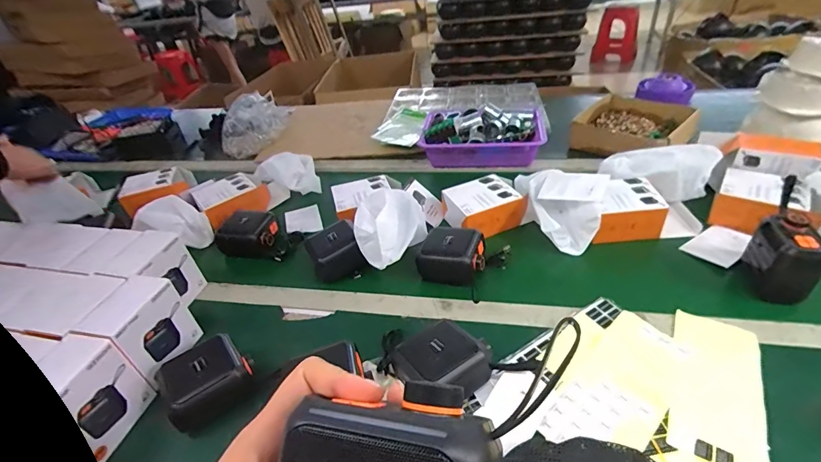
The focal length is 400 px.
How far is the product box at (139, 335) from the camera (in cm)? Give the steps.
Opposite edges: (71, 329), (202, 333)
Actual size ≈ 17.4 cm
Size in pixels = sqrt((202 - 71)^2 + (333 - 329)^2) = 131 px
Distance = focal length * actual size / size in pixels = 400 * 17.4 / 131 = 53.1 cm
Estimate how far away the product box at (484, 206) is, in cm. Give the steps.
Opposite edges: (441, 201), (528, 201)
Actual size ≈ 15.9 cm
Size in pixels = 528 - 441 = 87 px
Distance = focal length * actual size / size in pixels = 400 * 15.9 / 87 = 73.1 cm
